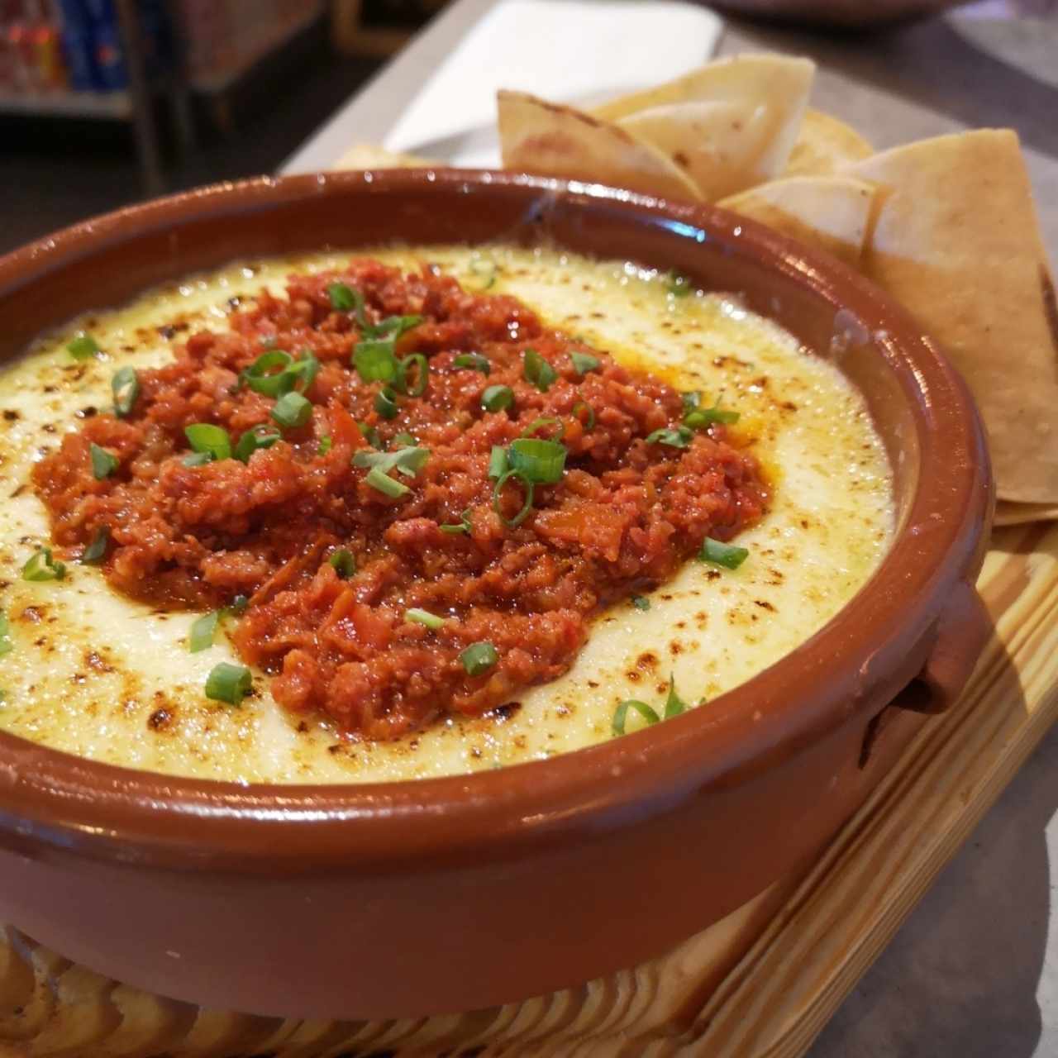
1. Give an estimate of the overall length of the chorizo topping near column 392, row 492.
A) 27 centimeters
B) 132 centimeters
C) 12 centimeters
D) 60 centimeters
C
